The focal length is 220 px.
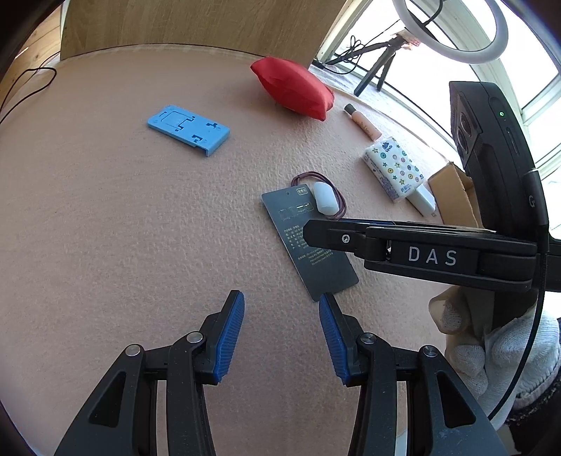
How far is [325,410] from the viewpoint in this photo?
0.403 feet

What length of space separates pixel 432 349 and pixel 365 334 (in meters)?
0.030

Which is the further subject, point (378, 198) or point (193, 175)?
point (378, 198)

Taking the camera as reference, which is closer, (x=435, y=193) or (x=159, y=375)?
(x=159, y=375)

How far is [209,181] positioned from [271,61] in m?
0.161

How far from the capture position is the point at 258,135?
0.195 meters

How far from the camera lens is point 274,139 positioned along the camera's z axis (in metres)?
0.201

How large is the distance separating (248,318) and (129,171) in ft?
0.471

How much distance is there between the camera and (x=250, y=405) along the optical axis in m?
0.109

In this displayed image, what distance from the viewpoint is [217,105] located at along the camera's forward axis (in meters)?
0.193

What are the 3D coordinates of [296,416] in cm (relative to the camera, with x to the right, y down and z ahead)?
(1.1, 12.5, 11.5)

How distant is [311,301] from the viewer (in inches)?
6.03

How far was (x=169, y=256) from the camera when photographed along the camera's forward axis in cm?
12.7

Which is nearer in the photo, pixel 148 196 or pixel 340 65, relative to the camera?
pixel 148 196

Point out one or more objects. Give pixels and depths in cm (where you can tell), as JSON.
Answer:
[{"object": "tripod", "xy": [379, 66], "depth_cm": 30.6}, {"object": "tag", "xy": [315, 253]}, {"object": "ring light", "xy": [452, 31]}, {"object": "cardboard box", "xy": [455, 196], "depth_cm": 26.5}]

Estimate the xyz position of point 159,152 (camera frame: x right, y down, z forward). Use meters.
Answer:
(-0.102, -0.073, 0.148)

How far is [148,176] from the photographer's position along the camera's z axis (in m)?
0.138

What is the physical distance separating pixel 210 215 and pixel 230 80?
20.3 centimetres
